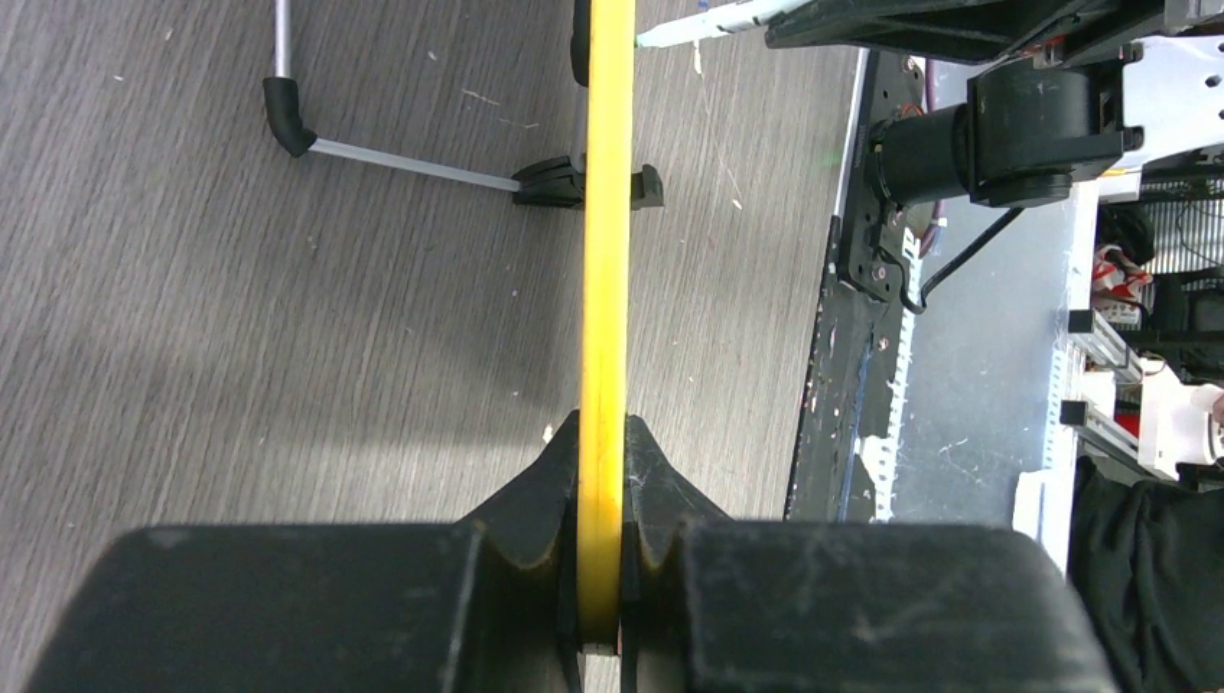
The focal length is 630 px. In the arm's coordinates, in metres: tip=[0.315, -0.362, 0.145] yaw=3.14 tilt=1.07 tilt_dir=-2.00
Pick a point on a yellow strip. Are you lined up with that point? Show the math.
Yellow strip: at (609, 126)
Going straight down, the gripper lands at: (414, 409)
Gap right in the image ≈ -0.037 m, ignoring height (the point only appears right of the landing spot because of the viewpoint)
Gap up in the image ≈ 0.046 m
Image right, in the arm's axes = (cos(yaw), sin(yaw)) = (cos(3.14), sin(3.14)) = (-1.000, 0.002)
Image up, in the arm's axes = (-sin(yaw), cos(yaw)) = (-0.002, -1.000)
Move = gap right × image right + gap up × image up = -0.037 × (-1.000, 0.002) + 0.046 × (-0.002, -1.000) = (0.037, -0.046) m
New position = tip + move = (0.315, -0.362) + (0.037, -0.046) = (0.352, -0.408) m
Length of the move = √(0.037² + (-0.046)²) = 0.059 m
Lined up (within 0.02 m)? 0.059 ≥ 0.02, so no
